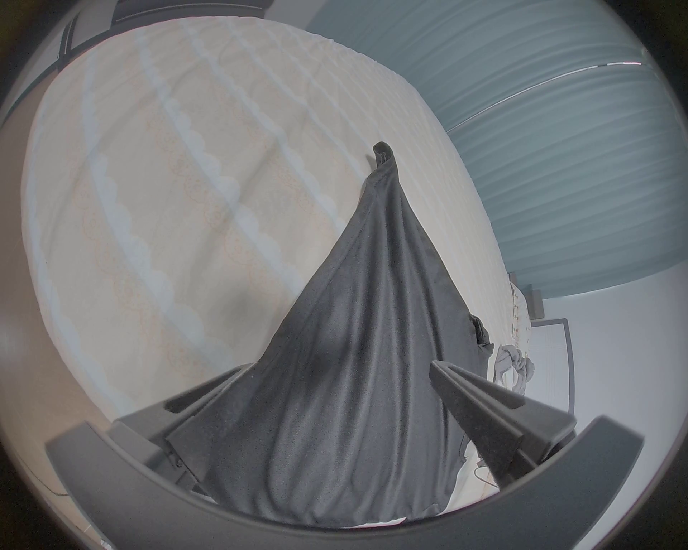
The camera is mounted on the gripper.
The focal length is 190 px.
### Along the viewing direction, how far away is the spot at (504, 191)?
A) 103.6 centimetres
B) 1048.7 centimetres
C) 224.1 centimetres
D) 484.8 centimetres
A

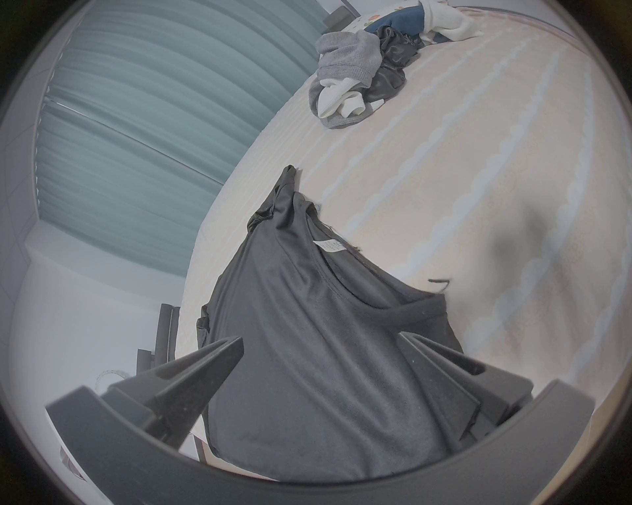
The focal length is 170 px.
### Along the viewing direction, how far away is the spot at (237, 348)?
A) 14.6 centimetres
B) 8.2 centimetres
B

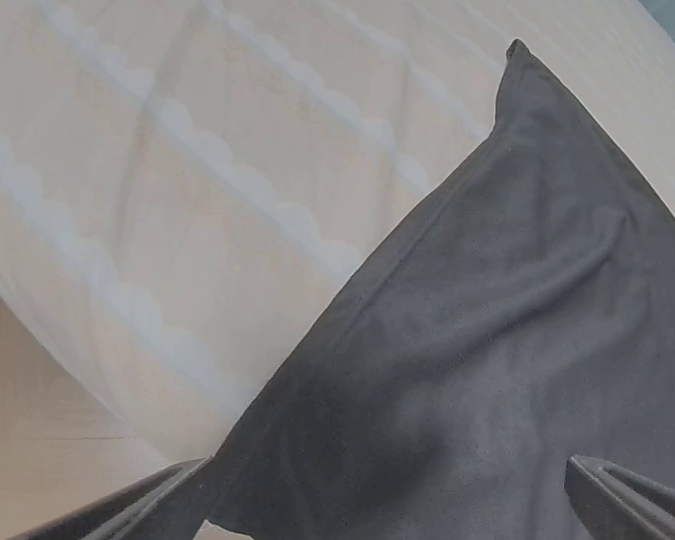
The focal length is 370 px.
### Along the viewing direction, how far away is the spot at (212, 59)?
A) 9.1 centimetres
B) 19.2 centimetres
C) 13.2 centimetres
B

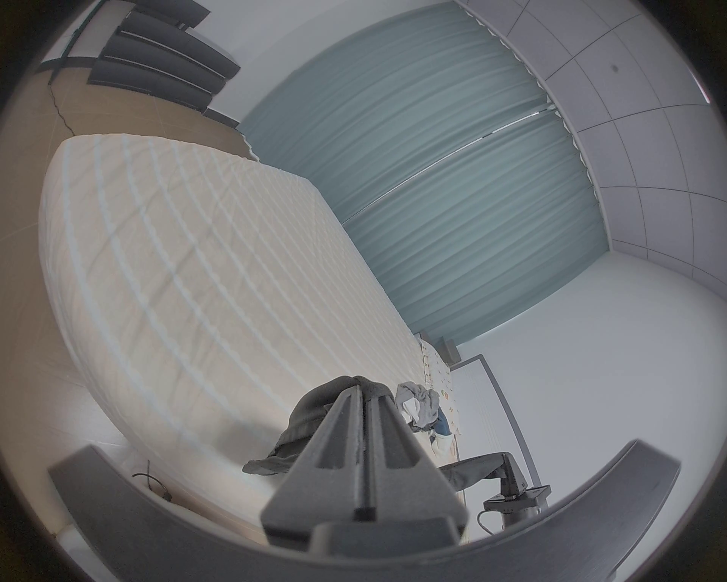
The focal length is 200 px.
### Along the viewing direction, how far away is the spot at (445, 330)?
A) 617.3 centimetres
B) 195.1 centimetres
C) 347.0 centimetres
B

